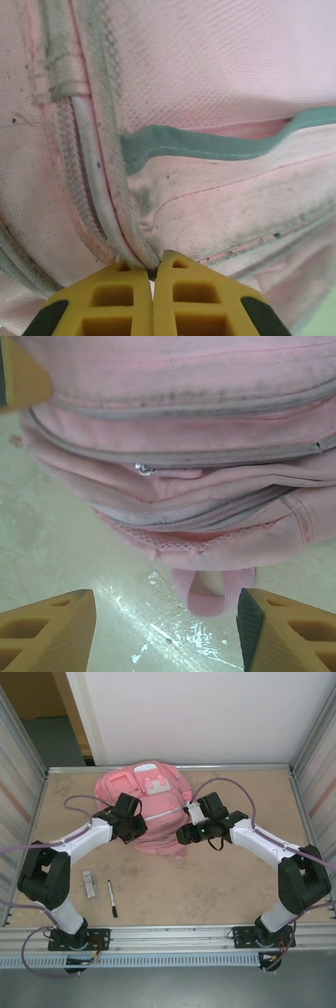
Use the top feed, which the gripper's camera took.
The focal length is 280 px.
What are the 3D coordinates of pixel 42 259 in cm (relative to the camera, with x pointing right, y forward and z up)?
(-4.4, 9.3, -3.2)

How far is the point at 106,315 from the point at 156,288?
0.01m

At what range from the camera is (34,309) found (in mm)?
99

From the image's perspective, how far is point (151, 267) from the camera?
0.08 metres

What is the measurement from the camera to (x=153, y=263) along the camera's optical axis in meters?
0.08

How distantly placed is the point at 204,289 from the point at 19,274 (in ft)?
0.20

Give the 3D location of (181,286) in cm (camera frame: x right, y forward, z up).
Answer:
(0.4, 7.2, -3.1)

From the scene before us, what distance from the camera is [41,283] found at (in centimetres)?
9.3

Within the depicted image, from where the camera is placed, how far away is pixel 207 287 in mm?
72

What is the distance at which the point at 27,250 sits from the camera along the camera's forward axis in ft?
0.30

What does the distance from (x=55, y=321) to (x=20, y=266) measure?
0.04 metres

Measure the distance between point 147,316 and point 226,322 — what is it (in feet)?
0.06

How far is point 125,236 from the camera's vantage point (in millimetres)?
82

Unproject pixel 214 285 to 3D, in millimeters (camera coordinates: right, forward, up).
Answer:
(12, 71, -30)

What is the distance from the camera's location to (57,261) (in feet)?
0.31

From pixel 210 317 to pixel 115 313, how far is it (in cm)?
2.1

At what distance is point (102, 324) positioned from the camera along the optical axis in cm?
5.9
